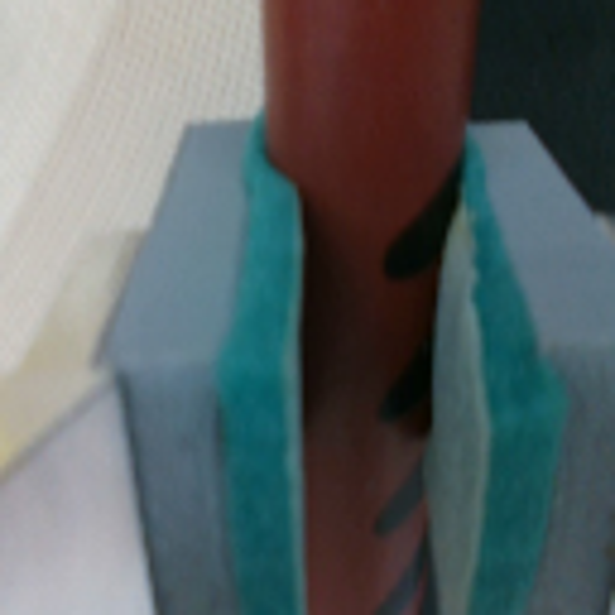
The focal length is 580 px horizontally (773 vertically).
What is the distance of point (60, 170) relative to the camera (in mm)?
153

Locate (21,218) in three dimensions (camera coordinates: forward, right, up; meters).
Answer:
(0.159, -0.077, 0.019)

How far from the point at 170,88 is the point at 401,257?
0.309 feet

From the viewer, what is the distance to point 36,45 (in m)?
0.141

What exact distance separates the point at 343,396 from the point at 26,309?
0.417 feet

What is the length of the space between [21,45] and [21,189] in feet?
0.094

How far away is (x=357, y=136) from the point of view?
0.212ft

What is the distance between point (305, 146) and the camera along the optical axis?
0.219ft

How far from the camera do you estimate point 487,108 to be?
14.2 cm

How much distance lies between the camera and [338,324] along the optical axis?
0.072 metres

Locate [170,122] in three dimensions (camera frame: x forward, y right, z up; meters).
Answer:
(0.147, -0.034, 0.036)

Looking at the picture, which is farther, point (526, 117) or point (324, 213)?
point (526, 117)

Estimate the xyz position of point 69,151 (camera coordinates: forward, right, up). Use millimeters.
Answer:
(151, -61, 31)

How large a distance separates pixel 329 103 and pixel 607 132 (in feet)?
0.354

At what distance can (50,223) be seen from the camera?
0.159 meters

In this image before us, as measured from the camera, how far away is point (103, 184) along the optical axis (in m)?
0.154

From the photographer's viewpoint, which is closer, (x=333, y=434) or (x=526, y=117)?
(x=333, y=434)

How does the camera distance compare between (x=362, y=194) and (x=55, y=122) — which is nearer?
(x=362, y=194)

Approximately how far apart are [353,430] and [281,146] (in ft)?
0.094

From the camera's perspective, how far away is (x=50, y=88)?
0.145 metres

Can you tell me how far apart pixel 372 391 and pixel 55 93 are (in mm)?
111
